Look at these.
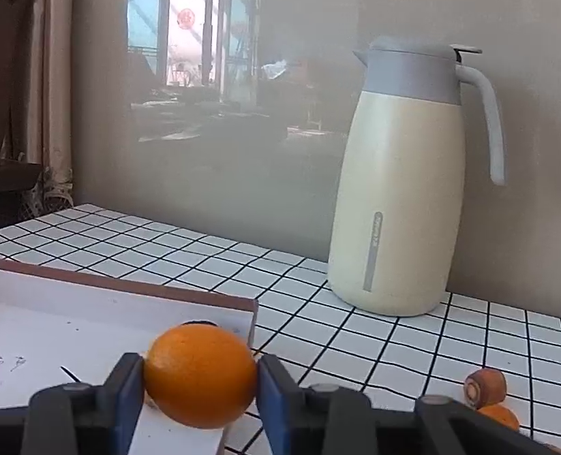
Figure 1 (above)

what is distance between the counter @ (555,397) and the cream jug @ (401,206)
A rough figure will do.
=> Around 23 cm
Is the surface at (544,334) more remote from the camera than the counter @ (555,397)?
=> Yes
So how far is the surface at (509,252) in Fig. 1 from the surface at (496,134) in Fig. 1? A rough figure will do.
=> Around 18 cm
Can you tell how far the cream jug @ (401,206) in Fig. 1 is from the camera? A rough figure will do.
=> Around 48 cm
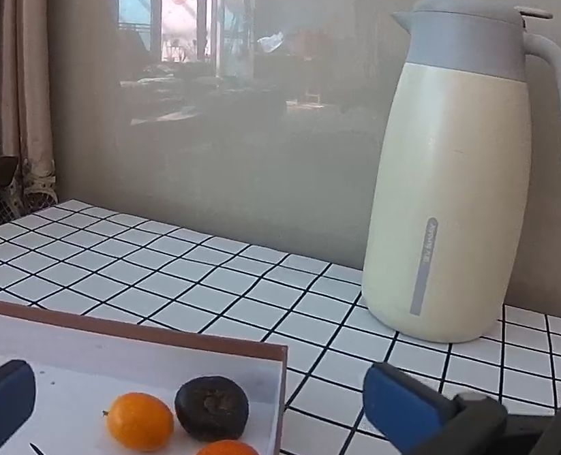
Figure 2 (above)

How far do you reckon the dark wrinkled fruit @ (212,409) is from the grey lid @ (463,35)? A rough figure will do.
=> Around 31 cm
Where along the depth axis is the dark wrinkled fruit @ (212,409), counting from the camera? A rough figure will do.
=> Around 28 cm
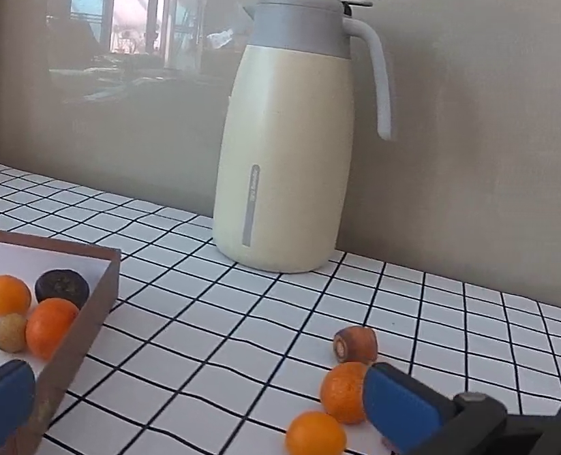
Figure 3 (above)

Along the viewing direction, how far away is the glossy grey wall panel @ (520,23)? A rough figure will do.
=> Around 49 cm
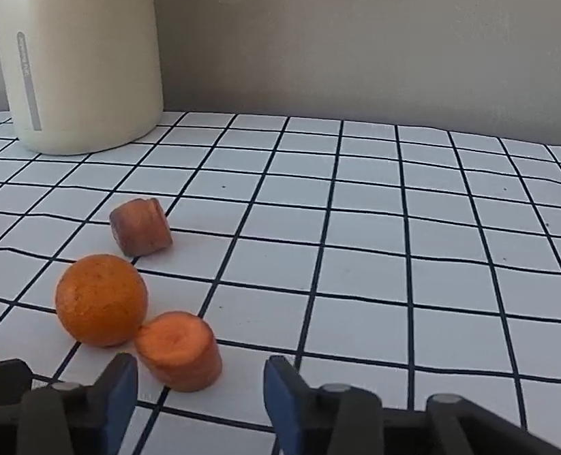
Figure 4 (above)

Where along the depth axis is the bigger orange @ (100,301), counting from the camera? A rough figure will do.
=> Around 19 cm
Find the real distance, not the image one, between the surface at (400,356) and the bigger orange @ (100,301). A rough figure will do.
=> Around 13 cm
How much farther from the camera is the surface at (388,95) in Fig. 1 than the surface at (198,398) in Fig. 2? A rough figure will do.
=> 19 cm
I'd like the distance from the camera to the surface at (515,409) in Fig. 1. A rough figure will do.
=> Around 36 cm
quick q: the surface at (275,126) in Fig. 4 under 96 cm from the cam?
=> Yes
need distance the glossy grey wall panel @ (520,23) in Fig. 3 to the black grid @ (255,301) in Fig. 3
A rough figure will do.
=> Around 42 cm
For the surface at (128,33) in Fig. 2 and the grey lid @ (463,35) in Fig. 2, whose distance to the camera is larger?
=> The surface at (128,33) in Fig. 2
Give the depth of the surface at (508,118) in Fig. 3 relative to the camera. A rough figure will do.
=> Around 53 cm
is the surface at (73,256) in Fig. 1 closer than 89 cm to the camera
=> Yes
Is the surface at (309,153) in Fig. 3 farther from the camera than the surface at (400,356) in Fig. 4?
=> Yes
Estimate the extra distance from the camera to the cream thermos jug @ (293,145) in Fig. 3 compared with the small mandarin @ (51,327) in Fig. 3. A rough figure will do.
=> Around 17 cm
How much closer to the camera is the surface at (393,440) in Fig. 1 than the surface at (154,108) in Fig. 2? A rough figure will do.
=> 53 cm
